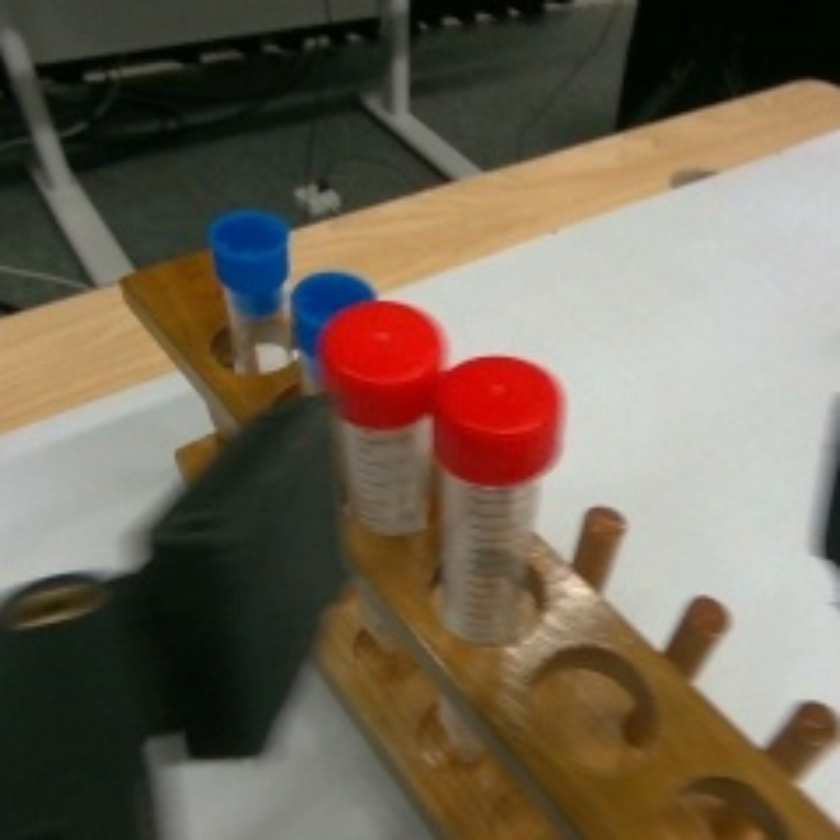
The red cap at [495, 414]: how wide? 20 millimetres
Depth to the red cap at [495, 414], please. 117 millimetres
